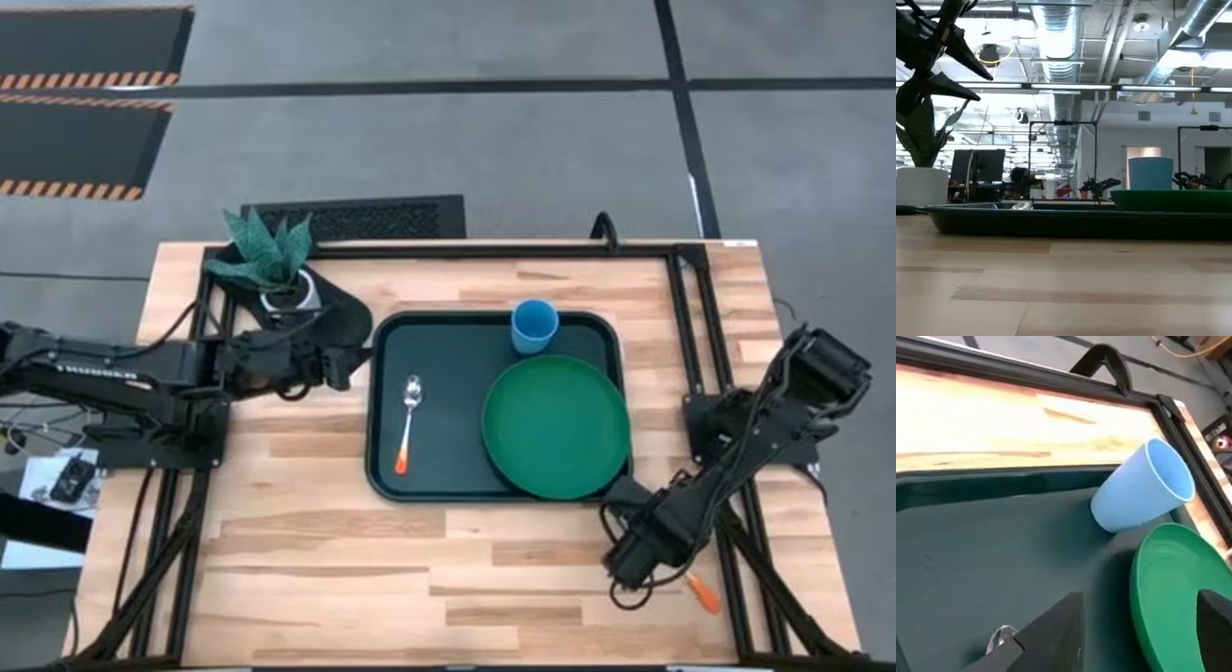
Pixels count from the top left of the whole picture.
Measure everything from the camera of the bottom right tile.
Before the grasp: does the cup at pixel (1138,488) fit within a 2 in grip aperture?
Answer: No.
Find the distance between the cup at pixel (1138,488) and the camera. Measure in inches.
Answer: 14.6 in.
